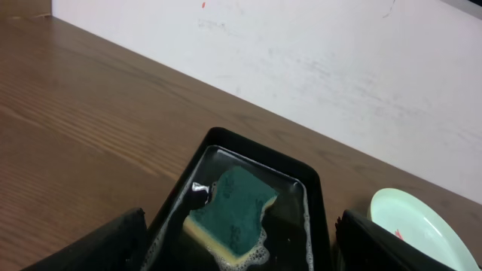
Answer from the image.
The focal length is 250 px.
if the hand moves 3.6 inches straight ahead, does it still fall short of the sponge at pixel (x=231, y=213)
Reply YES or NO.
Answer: YES.
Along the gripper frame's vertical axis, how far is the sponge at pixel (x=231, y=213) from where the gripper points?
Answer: The gripper should go 4.7 inches down.
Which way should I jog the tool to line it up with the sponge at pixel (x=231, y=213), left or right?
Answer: I'm going with left.
